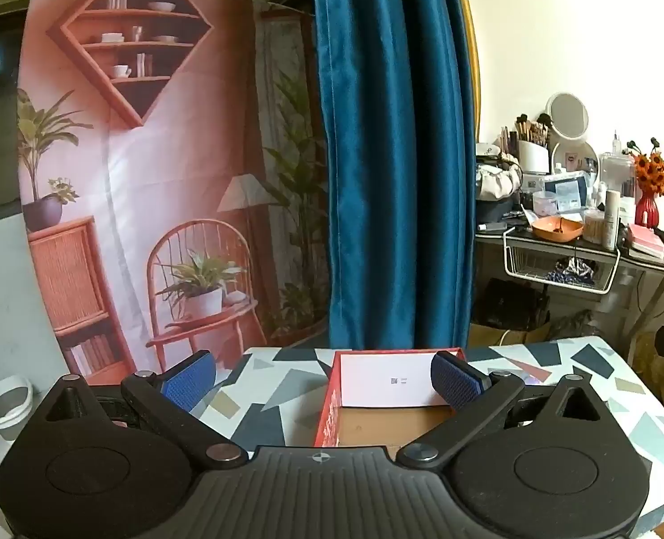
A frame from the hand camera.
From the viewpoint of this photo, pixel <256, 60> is 1.10 meters away.
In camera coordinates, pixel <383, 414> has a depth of 0.58 meters.
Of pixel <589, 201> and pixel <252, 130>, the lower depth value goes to pixel <589, 201>.
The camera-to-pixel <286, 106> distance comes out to 1.25 meters.
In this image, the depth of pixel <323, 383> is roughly 0.70 meters.
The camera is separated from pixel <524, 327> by 1.08 meters.
